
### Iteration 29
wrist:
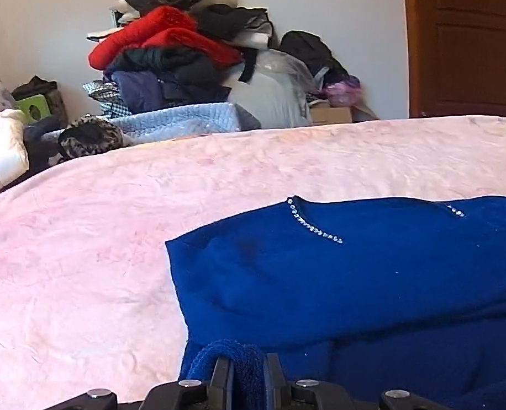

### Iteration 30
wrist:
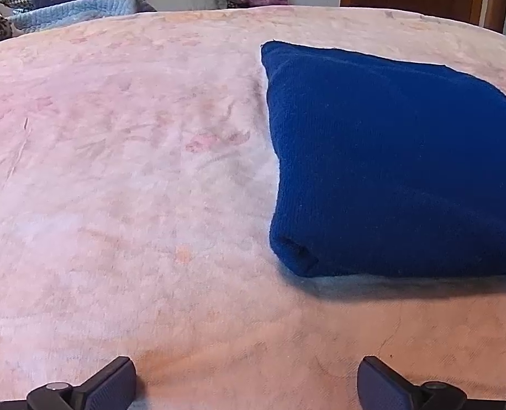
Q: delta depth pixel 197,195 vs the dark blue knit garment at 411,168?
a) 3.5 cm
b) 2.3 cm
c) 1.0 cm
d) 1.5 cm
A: a
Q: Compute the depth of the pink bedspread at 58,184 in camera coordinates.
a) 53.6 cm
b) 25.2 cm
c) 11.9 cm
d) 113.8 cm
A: b
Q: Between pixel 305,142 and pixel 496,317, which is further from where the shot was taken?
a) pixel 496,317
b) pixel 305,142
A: b
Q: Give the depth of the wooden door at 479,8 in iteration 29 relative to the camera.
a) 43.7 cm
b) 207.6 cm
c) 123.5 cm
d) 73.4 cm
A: b
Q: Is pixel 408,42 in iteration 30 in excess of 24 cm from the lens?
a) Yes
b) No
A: a
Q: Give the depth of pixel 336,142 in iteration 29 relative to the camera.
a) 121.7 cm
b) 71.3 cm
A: b
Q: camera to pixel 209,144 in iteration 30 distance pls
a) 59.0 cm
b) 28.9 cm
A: b
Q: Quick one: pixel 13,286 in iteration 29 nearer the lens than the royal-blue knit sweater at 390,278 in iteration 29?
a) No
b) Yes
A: a
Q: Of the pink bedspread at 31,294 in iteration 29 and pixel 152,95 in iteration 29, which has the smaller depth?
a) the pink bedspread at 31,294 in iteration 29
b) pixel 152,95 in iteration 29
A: a
